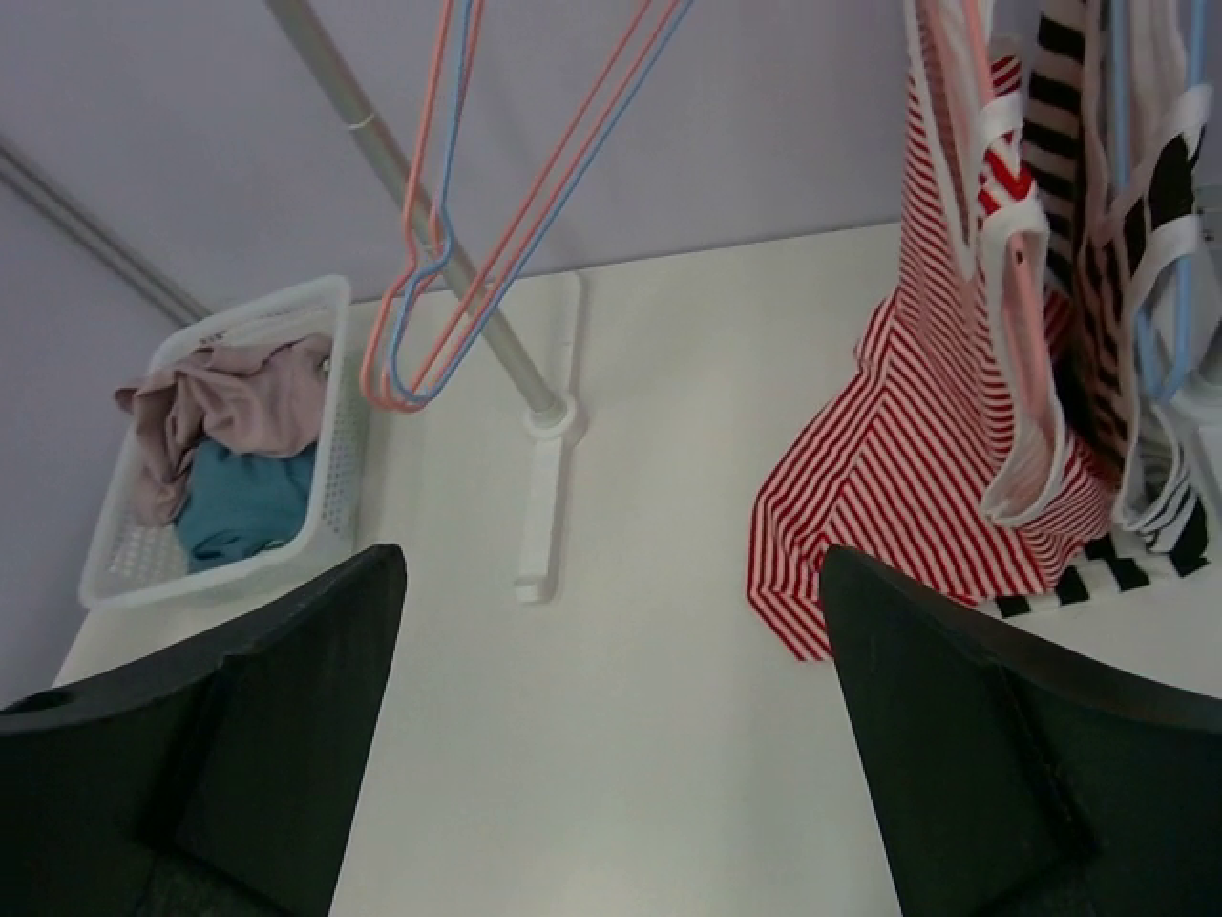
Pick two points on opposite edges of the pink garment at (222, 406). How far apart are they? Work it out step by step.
Physical span ≈ 10.8 cm
Endpoints: (195, 351), (245, 452)
Span in the image = √((245 - 195)² + (452 - 351)²) = 113 px
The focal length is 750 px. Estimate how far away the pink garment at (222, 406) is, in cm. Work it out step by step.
Depth = focal length · physical span / span in the image = 750 · 10.8 / 113 = 71.7 cm
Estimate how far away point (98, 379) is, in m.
0.89
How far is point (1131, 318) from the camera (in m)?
0.29
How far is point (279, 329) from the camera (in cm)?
84.1
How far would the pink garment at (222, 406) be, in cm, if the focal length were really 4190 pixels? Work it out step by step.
Depth = focal length · physical span / span in the image = 4190 · 10.8 / 113 = 400.5 cm
